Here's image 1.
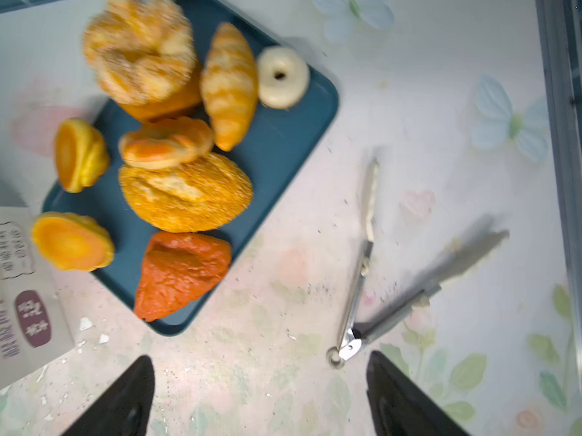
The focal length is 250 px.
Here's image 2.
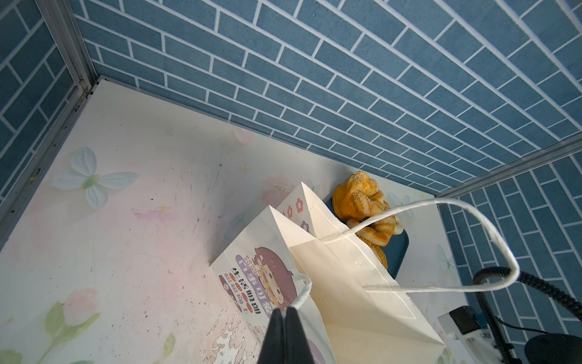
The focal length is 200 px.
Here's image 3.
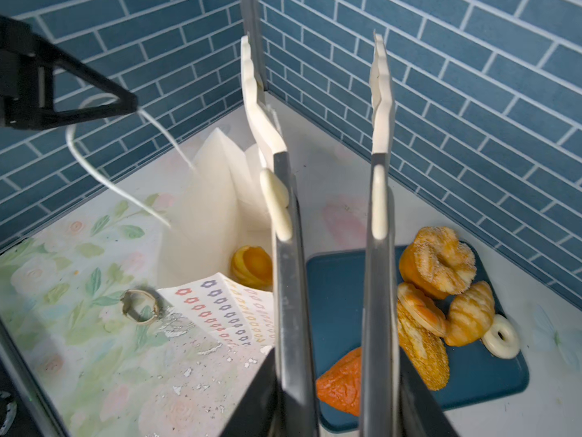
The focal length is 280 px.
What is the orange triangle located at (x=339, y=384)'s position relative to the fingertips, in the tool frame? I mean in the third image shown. 0.5 inches to the right, then 13.4 inches down, then 8.1 inches forward
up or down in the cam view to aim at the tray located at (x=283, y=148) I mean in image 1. up
